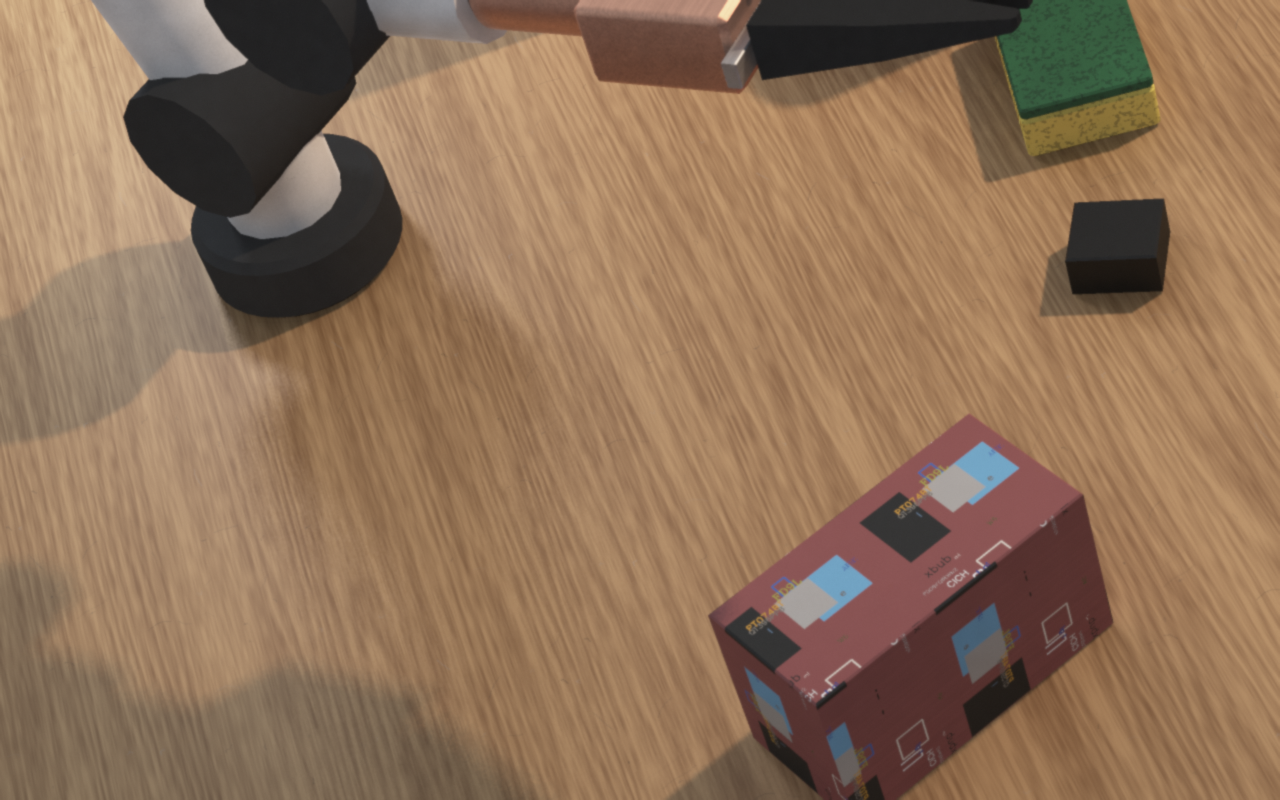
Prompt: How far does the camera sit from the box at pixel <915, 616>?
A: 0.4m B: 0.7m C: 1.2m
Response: C

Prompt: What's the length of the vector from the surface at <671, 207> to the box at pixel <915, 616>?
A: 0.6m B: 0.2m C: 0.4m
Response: C

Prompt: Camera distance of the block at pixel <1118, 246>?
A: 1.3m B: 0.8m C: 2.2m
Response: A

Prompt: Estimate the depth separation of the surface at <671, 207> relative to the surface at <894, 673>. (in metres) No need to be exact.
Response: 0.3m

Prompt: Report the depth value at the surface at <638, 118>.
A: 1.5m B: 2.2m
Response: A

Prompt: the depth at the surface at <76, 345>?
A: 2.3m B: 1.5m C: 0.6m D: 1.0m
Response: B

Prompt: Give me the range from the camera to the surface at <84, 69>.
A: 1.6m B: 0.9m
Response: A

